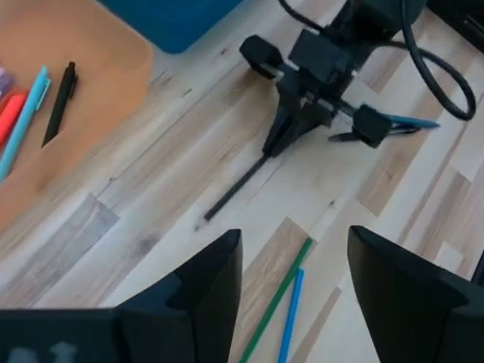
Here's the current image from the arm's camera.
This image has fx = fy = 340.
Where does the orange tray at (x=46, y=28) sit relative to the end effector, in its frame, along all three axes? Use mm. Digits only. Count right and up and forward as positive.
(-255, 90, 317)
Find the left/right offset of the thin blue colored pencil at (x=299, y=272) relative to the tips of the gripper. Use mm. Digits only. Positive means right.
29
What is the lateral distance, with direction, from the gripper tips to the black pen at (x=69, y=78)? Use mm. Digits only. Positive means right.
-218
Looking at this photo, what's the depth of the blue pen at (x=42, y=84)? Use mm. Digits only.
350
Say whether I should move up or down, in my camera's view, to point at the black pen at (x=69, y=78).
up
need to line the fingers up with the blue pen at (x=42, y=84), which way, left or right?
left
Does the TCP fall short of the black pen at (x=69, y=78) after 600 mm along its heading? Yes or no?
No
